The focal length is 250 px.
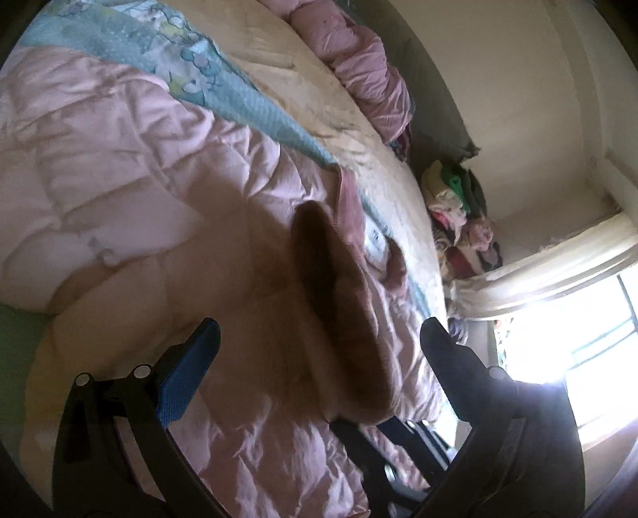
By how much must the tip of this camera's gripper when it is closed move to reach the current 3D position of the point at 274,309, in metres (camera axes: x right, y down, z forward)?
(-0.030, 0.003, 0.036)

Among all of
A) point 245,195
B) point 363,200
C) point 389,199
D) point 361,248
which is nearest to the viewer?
point 245,195

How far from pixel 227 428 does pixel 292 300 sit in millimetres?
105

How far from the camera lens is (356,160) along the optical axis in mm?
559

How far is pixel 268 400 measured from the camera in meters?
0.13

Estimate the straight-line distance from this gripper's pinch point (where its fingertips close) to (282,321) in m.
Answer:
0.05

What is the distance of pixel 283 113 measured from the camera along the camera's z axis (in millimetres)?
280

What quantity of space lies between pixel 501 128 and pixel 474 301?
1581 millimetres

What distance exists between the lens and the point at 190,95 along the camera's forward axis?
0.18 m

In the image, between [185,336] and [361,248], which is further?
[361,248]

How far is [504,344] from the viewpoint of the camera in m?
1.63

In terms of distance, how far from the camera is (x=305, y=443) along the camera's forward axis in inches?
5.16

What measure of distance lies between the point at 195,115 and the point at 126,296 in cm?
13.2

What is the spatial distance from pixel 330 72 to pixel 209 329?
1124mm

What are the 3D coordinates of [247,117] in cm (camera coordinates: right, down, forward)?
(-8.0, -15.4, 23.8)

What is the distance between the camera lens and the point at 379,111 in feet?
3.17

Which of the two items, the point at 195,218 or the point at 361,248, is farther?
the point at 361,248

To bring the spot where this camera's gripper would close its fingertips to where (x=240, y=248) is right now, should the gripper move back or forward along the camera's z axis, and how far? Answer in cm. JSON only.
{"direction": "forward", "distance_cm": 2.5}

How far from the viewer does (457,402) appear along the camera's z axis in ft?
0.21

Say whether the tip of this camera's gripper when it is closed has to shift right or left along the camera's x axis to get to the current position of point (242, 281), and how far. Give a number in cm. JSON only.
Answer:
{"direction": "left", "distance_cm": 4.8}

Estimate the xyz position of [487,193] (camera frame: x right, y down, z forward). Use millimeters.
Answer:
(1725, -633, 2035)

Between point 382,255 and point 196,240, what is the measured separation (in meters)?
0.30

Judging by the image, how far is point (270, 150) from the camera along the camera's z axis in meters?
0.21

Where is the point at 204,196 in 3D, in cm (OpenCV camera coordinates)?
(-7.1, -3.7, 14.0)

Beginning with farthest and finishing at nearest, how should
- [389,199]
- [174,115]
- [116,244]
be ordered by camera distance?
[389,199] → [174,115] → [116,244]

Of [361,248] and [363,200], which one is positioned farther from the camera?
[363,200]

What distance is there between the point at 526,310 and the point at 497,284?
33.6cm
